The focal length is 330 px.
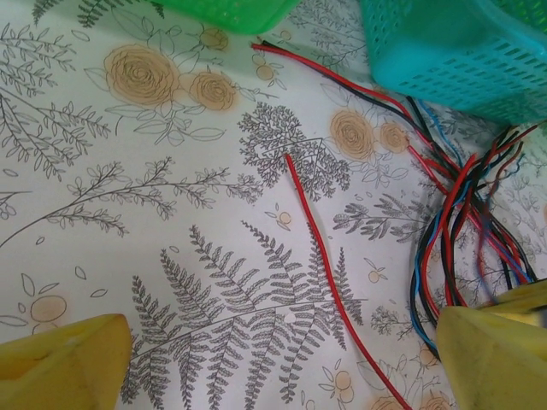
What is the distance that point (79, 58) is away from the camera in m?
0.176

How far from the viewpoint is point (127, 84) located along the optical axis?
0.601ft

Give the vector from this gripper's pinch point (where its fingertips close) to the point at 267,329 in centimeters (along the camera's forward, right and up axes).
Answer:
(8.6, -0.7, -3.3)

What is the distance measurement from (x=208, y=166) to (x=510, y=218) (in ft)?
0.938

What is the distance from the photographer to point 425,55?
0.222 meters

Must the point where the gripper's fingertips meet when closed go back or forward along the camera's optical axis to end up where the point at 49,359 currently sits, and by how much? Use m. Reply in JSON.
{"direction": "back", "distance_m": 0.025}

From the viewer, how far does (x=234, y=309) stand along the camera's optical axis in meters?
0.175

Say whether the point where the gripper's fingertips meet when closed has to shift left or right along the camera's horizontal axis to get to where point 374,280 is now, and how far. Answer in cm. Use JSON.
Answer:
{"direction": "right", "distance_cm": 6.3}

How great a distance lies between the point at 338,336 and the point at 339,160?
0.382ft

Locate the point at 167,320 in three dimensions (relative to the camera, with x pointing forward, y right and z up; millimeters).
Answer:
(160, -52, -56)

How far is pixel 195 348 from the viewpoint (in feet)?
0.532

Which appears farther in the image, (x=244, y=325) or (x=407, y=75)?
(x=407, y=75)

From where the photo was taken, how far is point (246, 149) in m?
0.205

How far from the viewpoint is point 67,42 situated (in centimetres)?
17.5

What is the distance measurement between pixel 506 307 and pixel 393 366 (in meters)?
0.075

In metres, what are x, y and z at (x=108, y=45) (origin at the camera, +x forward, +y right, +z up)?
(0.185, -0.094, 0.090)

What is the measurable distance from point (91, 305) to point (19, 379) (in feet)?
0.309

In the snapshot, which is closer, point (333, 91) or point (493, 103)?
point (333, 91)

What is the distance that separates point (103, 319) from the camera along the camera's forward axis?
0.283 ft

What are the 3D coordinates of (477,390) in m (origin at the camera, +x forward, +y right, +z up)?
(0.077, 0.047, -0.043)

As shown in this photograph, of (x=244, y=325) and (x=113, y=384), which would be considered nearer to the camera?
(x=113, y=384)

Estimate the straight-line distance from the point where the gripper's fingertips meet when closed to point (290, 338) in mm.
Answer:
99

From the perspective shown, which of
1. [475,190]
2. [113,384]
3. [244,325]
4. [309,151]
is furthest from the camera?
[475,190]

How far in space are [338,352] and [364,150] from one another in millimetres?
141

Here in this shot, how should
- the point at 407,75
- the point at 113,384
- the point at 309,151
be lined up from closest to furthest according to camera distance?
the point at 113,384, the point at 309,151, the point at 407,75

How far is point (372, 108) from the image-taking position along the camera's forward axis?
266mm

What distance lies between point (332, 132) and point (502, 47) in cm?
11.1
